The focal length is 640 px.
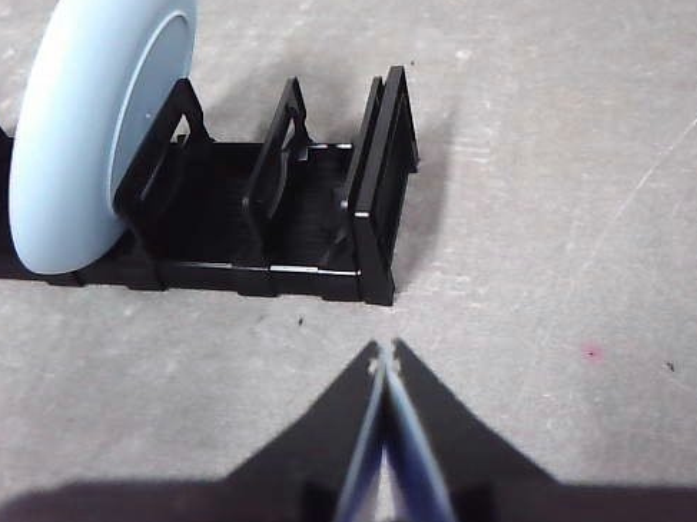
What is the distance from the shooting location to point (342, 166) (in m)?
0.422

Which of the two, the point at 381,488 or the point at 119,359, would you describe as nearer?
the point at 381,488

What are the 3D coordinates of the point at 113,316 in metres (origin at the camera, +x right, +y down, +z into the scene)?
(-0.140, 0.033, 0.398)

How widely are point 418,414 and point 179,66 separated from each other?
346 millimetres

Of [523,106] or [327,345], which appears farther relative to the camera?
[523,106]

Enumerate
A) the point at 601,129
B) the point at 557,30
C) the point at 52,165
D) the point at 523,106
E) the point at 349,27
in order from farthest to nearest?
1. the point at 349,27
2. the point at 557,30
3. the point at 523,106
4. the point at 601,129
5. the point at 52,165

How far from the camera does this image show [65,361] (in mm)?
385

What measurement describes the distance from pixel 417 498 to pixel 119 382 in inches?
12.16

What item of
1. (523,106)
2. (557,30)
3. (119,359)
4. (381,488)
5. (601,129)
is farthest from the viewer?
(557,30)

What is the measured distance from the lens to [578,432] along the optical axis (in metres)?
0.302

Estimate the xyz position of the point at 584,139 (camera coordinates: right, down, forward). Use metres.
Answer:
(0.154, -0.079, 0.410)

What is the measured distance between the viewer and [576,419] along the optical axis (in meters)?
0.306

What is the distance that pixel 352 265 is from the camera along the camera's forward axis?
1.166 ft

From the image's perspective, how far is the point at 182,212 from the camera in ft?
1.354

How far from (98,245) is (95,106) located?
9.6 centimetres

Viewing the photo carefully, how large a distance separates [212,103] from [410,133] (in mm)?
185

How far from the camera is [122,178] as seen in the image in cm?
35.2

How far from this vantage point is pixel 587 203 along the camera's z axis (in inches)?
14.92

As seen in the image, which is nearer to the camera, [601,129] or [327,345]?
[327,345]

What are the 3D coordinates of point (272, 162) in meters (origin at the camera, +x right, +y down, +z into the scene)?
(-0.042, -0.055, 0.357)

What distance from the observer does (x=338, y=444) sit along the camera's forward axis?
0.089 meters

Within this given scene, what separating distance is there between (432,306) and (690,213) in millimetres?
158

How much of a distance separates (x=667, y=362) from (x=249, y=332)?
22.1 centimetres
